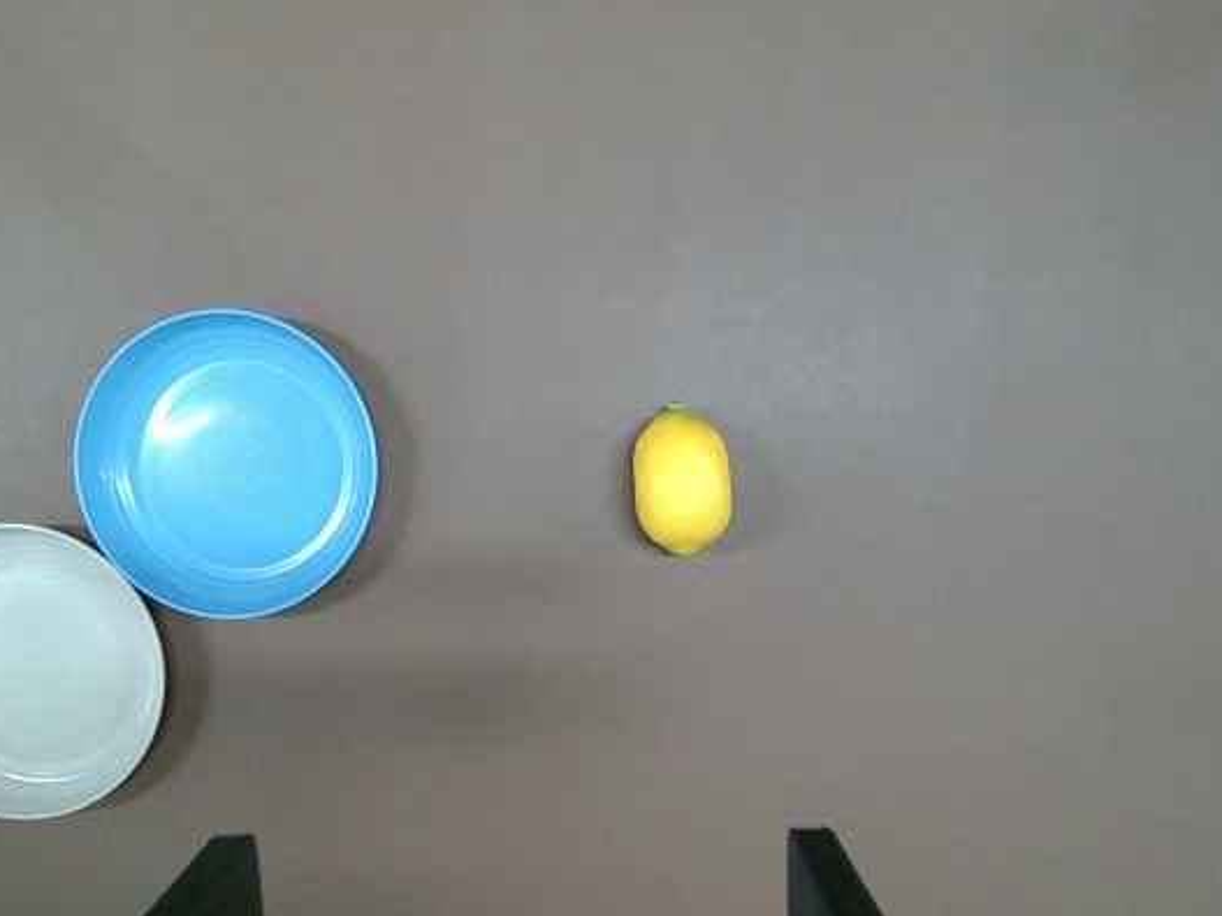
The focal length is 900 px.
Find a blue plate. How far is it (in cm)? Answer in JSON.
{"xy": [226, 464], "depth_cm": 58.1}
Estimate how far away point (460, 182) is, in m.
0.571
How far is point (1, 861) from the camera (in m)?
0.615
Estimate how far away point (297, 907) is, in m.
0.606
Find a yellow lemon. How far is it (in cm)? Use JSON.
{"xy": [685, 481], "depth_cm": 52.1}
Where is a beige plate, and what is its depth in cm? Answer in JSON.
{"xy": [15, 673], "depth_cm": 59.4}
